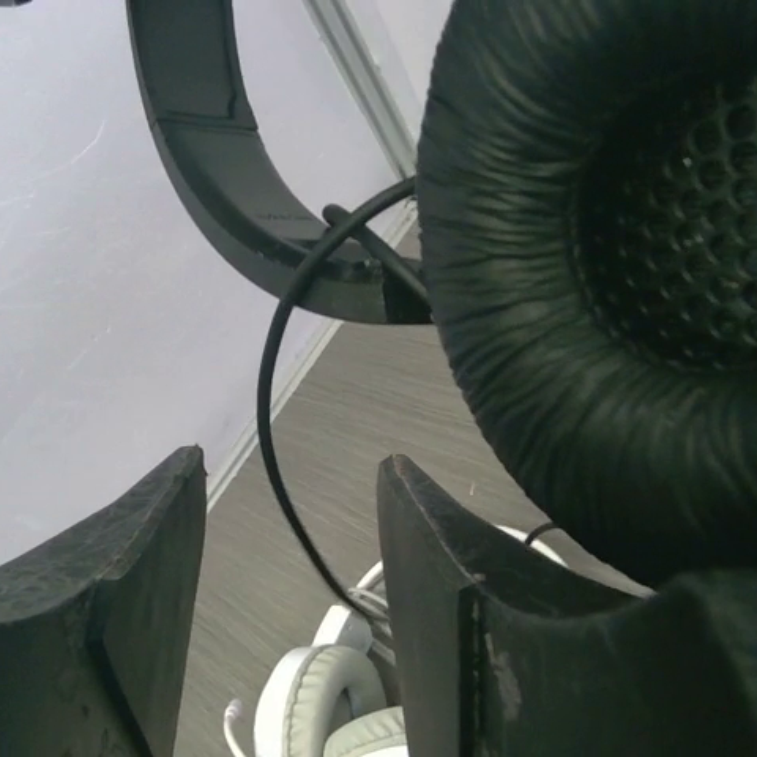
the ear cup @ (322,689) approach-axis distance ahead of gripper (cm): 4
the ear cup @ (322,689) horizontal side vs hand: right
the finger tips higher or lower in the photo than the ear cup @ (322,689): higher
